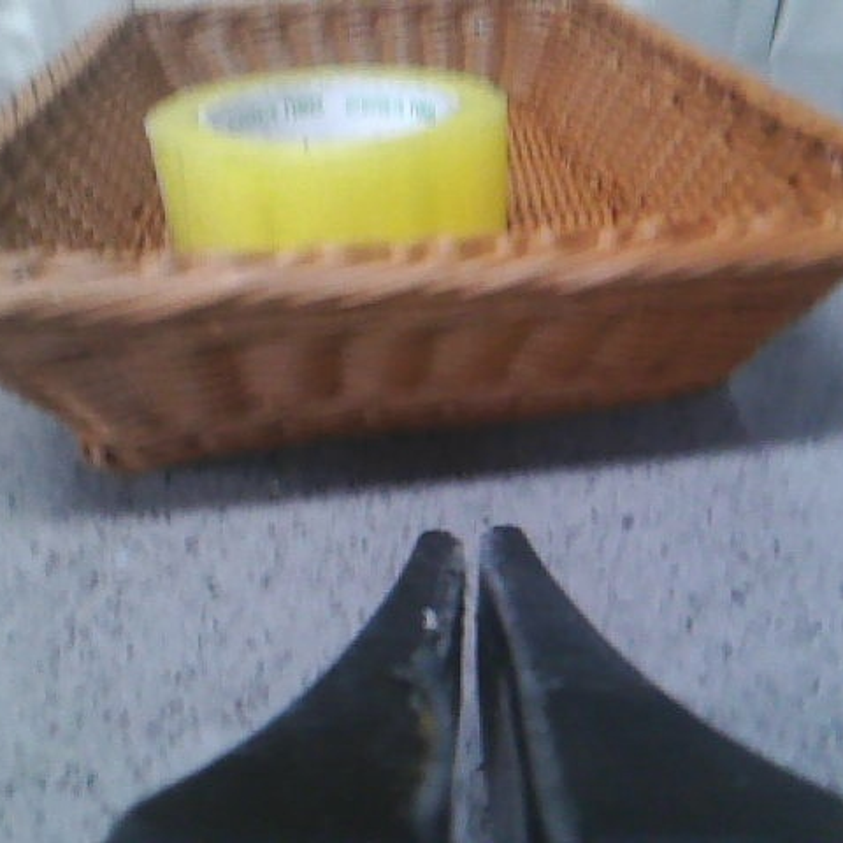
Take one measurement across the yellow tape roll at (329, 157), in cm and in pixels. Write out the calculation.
Actual size ≈ 10.2 cm
Edges: (156, 169), (508, 148)
Size in pixels = √((508 − 156)² + (169 − 148)²) = 353 px
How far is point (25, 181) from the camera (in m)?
0.24
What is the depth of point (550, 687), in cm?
7.4
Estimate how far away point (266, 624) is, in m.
0.17
